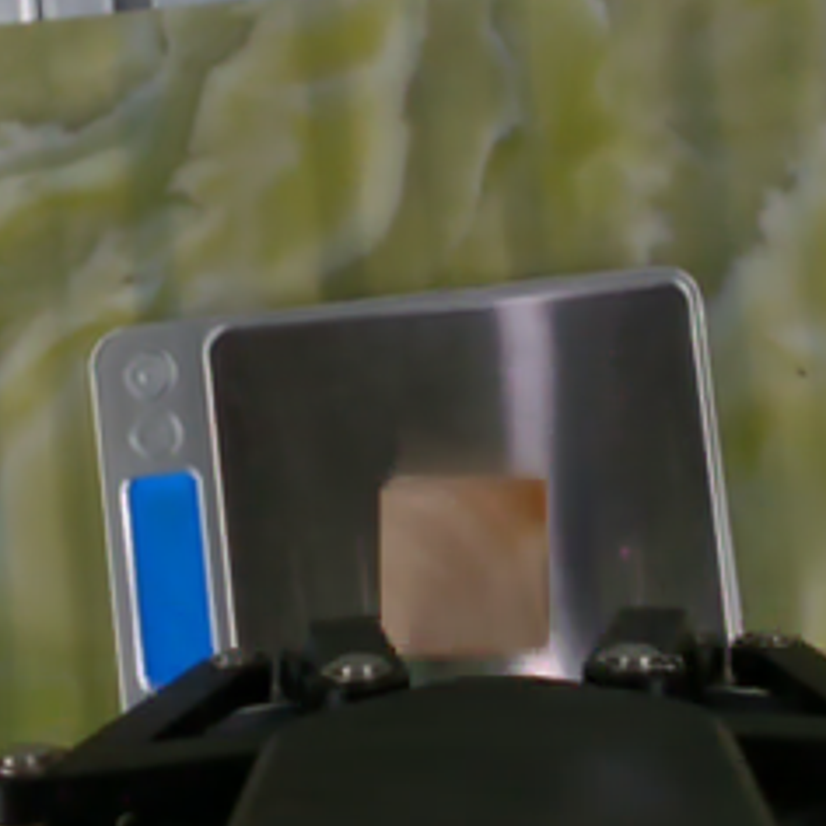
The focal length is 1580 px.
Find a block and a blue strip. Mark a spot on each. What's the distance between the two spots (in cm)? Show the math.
Block: at (467, 558), depth ≈ 29.3 cm
Blue strip: at (169, 575), depth ≈ 32.4 cm
Difference across the image ≈ 6.2 cm
Depth difference = 32.4 - 29.3 = 3.1 cm
Straight-line distance = sqrt(difference across the image^2 + depth difference^2) = sqrt(6.2^2 + 3.1^2) = 6.9 cm
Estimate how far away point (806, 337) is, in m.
0.339
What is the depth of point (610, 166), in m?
0.340
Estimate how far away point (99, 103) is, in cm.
33.9
